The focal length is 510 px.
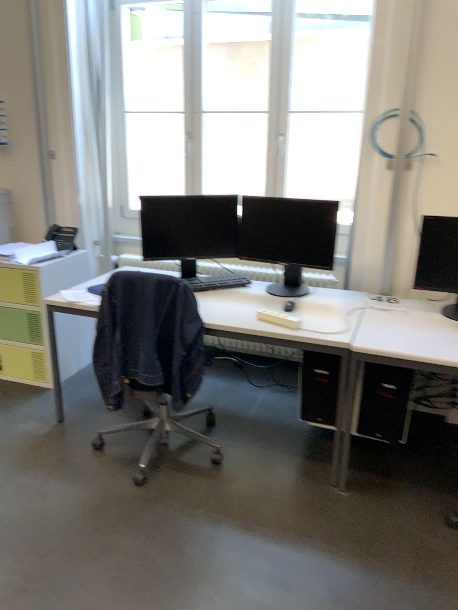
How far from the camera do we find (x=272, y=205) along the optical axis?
2781 mm

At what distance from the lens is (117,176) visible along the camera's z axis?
3.85 metres

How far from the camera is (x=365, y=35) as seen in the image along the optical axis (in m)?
2.74

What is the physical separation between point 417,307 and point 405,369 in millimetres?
380

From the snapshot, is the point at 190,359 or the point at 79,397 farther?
the point at 79,397

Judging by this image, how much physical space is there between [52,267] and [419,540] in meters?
2.54

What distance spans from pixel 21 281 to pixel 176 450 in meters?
1.44

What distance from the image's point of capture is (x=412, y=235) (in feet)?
9.16

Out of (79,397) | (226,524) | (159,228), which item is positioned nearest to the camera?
(226,524)

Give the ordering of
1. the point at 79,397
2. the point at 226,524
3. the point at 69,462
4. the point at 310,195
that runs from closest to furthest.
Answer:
the point at 226,524, the point at 69,462, the point at 79,397, the point at 310,195

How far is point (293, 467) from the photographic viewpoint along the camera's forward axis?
2.52 metres

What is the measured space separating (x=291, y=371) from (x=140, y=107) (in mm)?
2481

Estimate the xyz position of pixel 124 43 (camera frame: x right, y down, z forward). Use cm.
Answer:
(-85, -209, 416)

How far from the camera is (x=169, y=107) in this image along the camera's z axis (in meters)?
3.73

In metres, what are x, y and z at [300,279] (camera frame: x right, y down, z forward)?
(0.42, -0.11, 2.93)

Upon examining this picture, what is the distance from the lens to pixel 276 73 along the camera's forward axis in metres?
3.30

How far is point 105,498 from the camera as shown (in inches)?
89.4

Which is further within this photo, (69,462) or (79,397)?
(79,397)

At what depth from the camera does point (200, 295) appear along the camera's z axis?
107 inches

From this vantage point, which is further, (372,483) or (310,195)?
(310,195)

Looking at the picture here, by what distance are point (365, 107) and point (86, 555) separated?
2507mm

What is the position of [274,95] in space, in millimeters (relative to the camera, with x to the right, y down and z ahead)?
(303, -1330, 3334)

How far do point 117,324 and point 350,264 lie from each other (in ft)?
4.63
